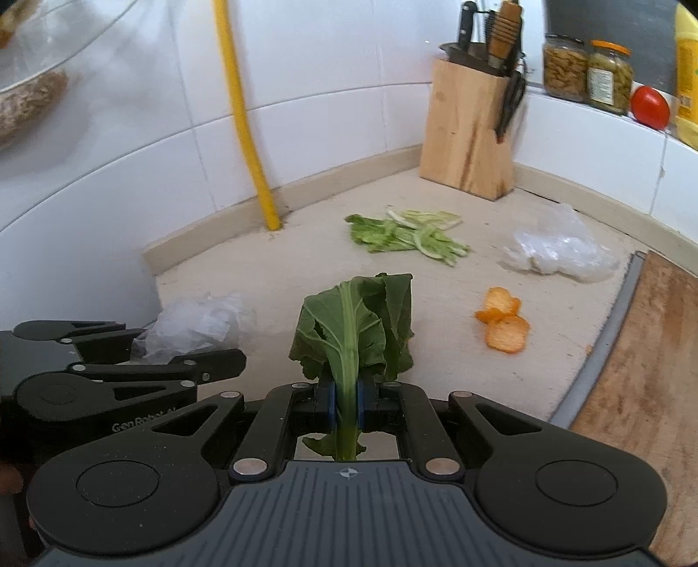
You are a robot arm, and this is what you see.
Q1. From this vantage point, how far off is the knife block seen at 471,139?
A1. Roughly 42.2 cm

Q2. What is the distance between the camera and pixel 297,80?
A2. Roughly 39.8 cm

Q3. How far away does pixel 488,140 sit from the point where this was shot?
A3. Roughly 40.6 cm

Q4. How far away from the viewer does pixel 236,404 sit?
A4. Roughly 8.2 cm

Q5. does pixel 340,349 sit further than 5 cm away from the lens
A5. Yes

